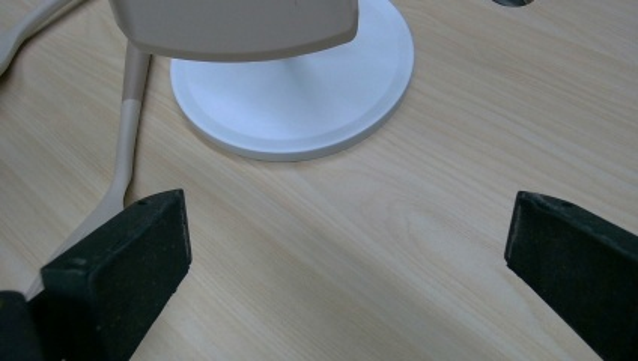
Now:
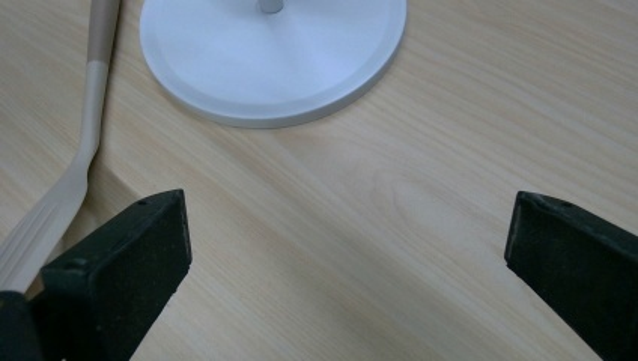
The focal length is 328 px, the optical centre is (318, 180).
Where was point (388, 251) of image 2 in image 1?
[404, 277]
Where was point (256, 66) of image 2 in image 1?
[278, 105]
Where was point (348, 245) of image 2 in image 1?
[366, 272]
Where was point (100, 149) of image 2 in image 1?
[132, 180]
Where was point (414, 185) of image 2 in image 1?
[426, 215]
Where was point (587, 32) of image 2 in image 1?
[578, 74]
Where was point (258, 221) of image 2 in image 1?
[280, 249]
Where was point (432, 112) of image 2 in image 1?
[440, 146]
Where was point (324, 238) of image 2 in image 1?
[343, 264]
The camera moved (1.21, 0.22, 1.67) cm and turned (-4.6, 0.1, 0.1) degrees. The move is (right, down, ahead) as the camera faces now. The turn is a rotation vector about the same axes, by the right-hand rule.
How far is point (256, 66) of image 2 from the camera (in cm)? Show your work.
In image 1: (278, 105)
Lens distortion: small
With the camera's turn undone = (278, 105) rotated by (4.6, -0.1, -0.1) degrees = (276, 77)
Parallax in x = 276 - 256 = 20 px
Pixels from centre = 276 - 318 = -42 px
Depth = (focal length * move right - pixels from centre * move ahead) / parallax = (328 * 1.21 - (-42) * 1.67) / 20 = (396.88 - (-70.14)) / 20 = 467.02 / 20 = 23.4 cm
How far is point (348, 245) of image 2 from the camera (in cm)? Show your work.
In image 1: (366, 272)
Lens distortion: small
With the camera's turn undone = (366, 272) rotated by (4.6, -0.1, -0.1) degrees = (365, 244)
Parallax in x = 365 - 348 = 17 px
Pixels from centre = 365 - 318 = 47 px
Depth = (focal length * move right - pixels from centre * move ahead) / parallax = (328 * 1.21 - 47 * 1.67) / 17 = (396.88 - 78.49) / 17 = 318.39 / 17 = 18.7 cm
